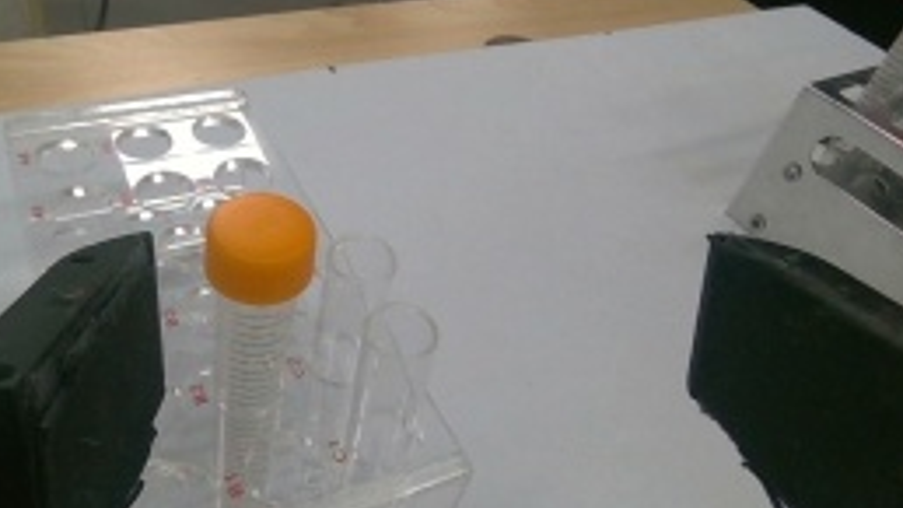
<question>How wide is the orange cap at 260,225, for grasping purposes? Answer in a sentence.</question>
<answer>The estimated width of the orange cap at 260,225 is 19 mm.</answer>
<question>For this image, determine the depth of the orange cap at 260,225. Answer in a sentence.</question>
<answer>Along the camera's viewing axis, the orange cap at 260,225 is 142 mm out.</answer>
